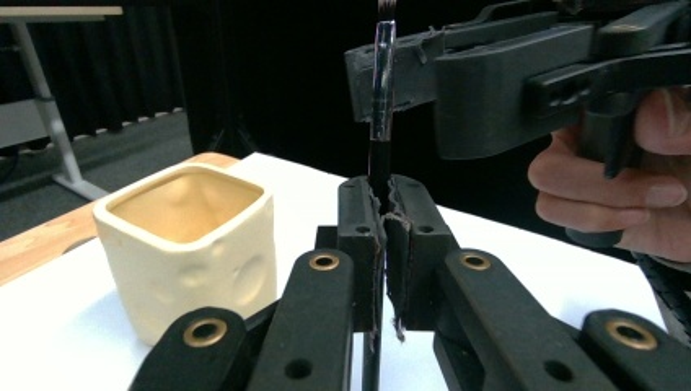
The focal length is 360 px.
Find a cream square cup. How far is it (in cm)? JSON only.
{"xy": [186, 224], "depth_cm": 26.9}
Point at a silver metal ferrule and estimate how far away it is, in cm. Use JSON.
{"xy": [382, 83], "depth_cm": 9.8}
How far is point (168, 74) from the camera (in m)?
2.303
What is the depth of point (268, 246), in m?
0.235
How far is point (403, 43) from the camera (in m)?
0.127
